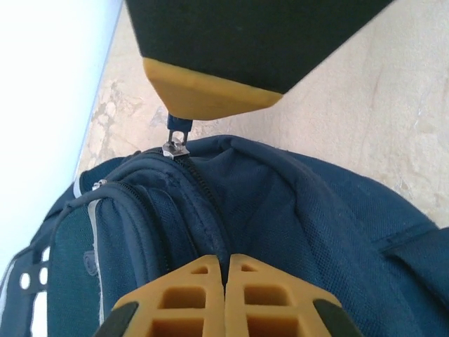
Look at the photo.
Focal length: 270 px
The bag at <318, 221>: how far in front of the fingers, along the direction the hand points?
32mm.
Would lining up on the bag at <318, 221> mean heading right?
Yep.
